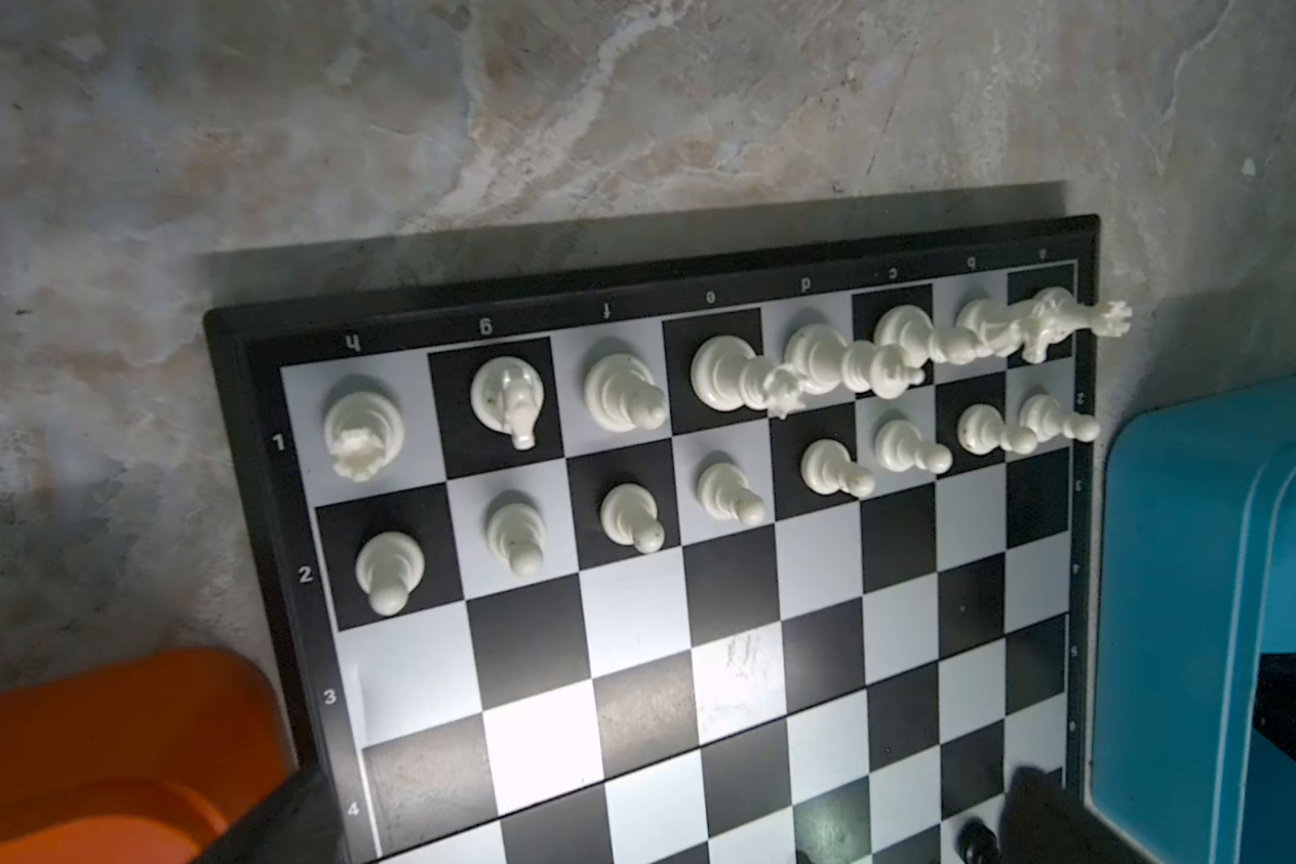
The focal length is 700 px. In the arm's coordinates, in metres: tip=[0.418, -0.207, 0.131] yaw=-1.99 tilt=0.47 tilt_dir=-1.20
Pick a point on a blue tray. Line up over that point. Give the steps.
Blue tray: pixel (1266, 542)
Spot straight below the gripper: (546, 576)
Error right in the image: about 0.245 m
Error up in the image: about -0.014 m (as if seen from straight overhead; perspective puts the point's pixel above the landing spot)
Image right, in the arm's axes = (cos(yaw), sin(yaw)) = (cos(-1.99), sin(-1.99)) = (-0.407, -0.913)
Image up, in the arm's axes = (-sin(yaw), cos(yaw)) = (0.913, -0.407)
Move = error right * image right + error up * image up = 0.245 * (-0.407, -0.913) + (-0.014) * (0.913, -0.407) = (-0.112, -0.218) m
Goal = tip + move = (0.418, -0.207) + (-0.112, -0.218) = (0.306, -0.425) m
Length of the move = sqrt((-0.112)^2 + (-0.218)^2) = 0.245 m
Already lined up (within 0.02 m)? 0.245 >= 0.02, so no
